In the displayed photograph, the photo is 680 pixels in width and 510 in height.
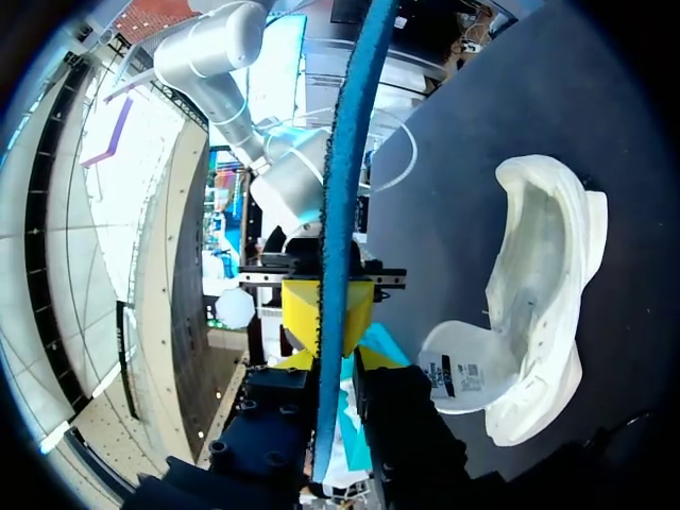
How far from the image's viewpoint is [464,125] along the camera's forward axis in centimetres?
30.1

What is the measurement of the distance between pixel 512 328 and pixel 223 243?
705.0cm

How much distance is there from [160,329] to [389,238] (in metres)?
6.259

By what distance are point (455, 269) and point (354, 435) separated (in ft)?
1.835

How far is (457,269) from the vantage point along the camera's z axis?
348mm

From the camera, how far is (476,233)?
0.301 m

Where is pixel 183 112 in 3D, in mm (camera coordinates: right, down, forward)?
(-3880, -3710, 3690)

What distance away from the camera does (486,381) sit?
0.123 metres

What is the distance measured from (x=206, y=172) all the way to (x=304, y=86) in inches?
180.38

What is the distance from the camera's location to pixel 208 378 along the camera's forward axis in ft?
19.621

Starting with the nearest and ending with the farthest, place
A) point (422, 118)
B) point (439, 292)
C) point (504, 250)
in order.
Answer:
point (504, 250)
point (439, 292)
point (422, 118)

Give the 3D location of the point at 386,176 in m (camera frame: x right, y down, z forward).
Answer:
(0.166, -0.288, 0.730)

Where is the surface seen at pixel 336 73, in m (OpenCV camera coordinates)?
(-0.024, -2.299, 2.071)

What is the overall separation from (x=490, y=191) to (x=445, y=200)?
12.5 centimetres

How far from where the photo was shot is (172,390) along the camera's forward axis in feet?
13.595

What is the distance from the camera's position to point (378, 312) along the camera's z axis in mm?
753

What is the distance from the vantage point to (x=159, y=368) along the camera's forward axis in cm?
397.0

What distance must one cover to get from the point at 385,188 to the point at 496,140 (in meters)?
0.524

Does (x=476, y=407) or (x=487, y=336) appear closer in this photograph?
(x=476, y=407)

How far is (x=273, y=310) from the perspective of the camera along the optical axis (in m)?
6.637

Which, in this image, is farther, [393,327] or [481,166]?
[393,327]

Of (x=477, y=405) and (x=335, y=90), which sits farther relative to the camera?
(x=335, y=90)

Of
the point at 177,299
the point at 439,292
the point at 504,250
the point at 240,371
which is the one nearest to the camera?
the point at 504,250
